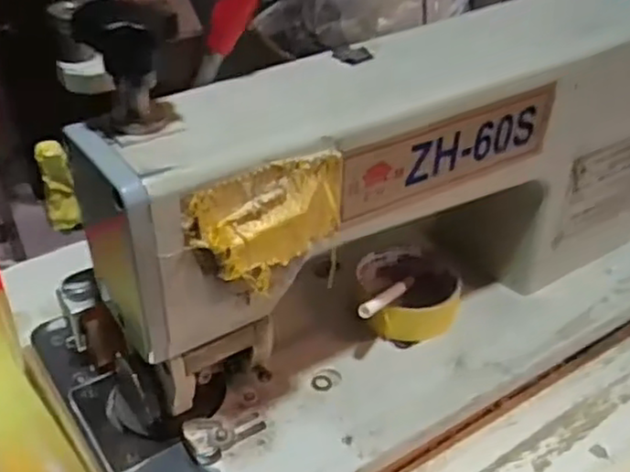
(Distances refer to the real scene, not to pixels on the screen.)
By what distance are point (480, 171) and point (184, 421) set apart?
0.249 metres

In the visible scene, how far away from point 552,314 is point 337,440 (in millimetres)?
215

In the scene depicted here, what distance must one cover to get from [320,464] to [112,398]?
0.152m

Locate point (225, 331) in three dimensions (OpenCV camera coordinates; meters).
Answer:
(-0.052, 0.056, 0.398)

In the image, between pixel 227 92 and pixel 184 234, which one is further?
pixel 227 92

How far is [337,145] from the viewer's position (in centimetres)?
36.9

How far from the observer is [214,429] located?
1.443 feet

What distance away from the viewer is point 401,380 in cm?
49.2

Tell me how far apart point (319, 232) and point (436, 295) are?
20.6cm

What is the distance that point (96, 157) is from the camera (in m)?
0.327

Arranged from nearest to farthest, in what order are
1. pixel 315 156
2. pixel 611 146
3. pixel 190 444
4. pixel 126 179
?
pixel 126 179 → pixel 315 156 → pixel 190 444 → pixel 611 146

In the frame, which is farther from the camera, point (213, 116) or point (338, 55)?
point (338, 55)

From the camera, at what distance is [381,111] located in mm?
382

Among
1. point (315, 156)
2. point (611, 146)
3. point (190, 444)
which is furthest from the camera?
point (611, 146)

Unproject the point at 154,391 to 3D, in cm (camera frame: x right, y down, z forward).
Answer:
(-10.0, 9.6, 42.0)

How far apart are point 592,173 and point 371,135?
24.0 centimetres

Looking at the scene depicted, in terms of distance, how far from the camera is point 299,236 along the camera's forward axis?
369mm

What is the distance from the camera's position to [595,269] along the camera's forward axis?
608 millimetres

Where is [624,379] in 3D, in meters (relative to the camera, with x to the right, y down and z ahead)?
(0.254, 0.118, 0.580)

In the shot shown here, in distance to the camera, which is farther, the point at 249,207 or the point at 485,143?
the point at 485,143

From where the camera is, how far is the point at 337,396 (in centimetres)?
47.5

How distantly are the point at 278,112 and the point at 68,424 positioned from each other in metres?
0.261

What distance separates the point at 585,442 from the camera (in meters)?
0.518
